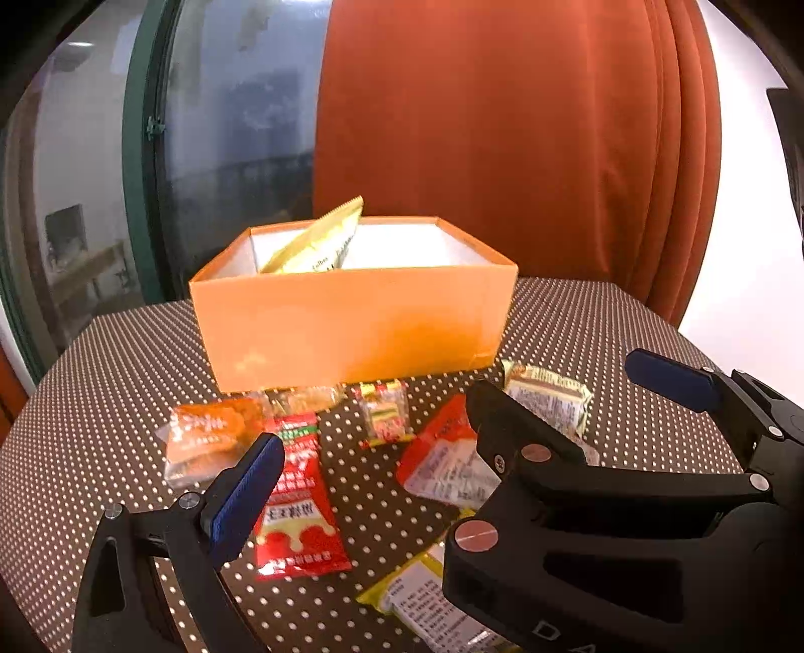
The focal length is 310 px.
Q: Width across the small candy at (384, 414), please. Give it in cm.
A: about 3.3 cm
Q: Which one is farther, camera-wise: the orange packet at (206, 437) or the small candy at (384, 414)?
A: the small candy
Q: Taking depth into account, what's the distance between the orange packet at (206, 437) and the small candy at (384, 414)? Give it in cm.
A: about 12.8 cm
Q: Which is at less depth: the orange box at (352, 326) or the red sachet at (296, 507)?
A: the red sachet
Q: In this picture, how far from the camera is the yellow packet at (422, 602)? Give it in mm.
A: about 104 mm
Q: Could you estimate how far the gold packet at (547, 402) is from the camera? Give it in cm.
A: about 22.9 cm
